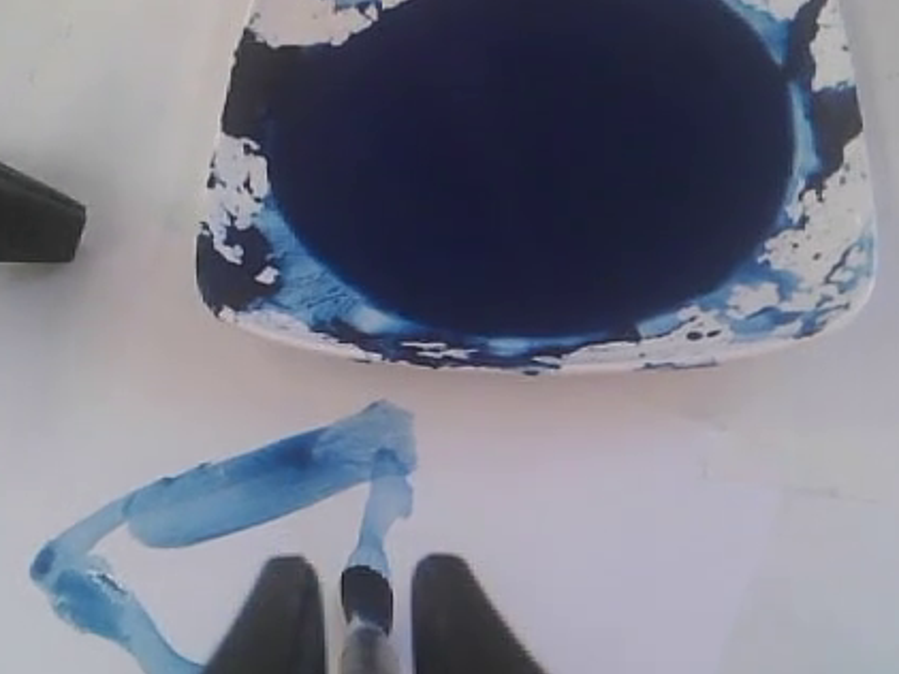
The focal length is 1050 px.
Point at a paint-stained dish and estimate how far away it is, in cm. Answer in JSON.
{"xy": [534, 137], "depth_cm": 41.0}
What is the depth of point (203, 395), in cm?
37.7
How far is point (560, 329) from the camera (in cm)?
35.7
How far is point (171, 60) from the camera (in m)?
0.474
